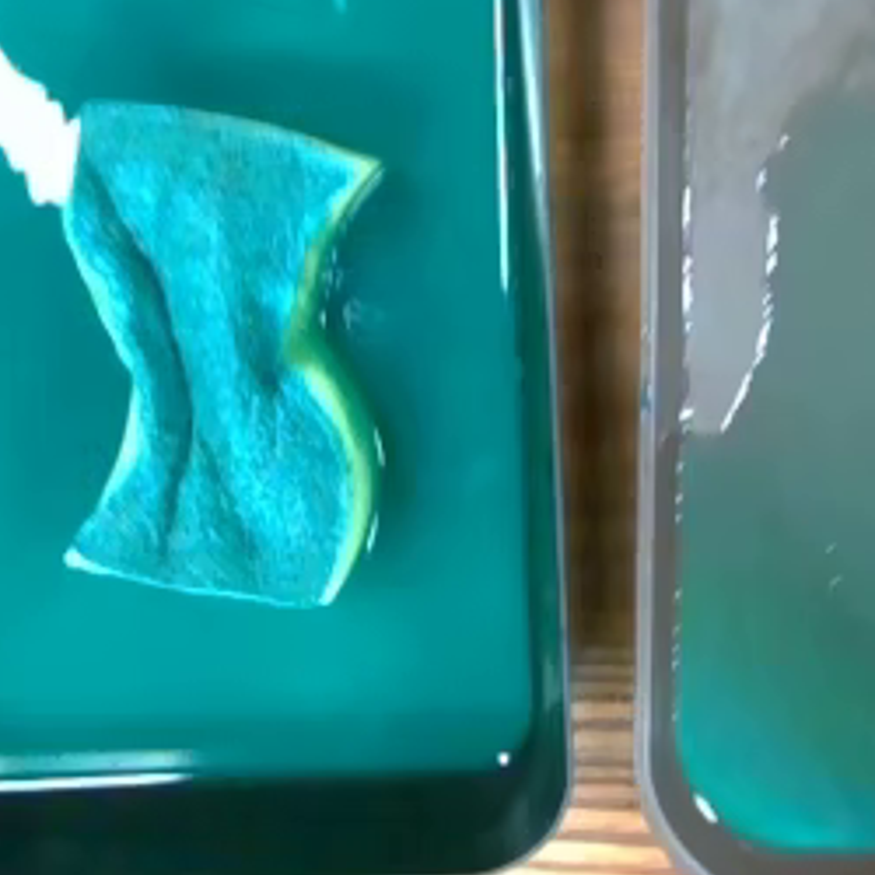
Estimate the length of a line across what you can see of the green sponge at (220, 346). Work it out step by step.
True span: about 11.0 cm
Edge pixels: (217, 592), (223, 116)
Apparent span = sqrt((223 - 217)^2 + (592 - 116)^2) = 476 px
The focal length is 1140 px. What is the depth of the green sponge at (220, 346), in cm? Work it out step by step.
Distance = focal length * true span / apparent span = 1140 * 11.0 / 476 = 26.3 cm
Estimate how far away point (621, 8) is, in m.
0.291
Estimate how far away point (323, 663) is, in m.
0.295
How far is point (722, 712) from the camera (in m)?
0.299
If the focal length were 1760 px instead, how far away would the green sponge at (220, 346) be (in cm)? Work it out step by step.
Distance = focal length * true span / apparent span = 1760 * 11.0 / 476 = 40.7 cm
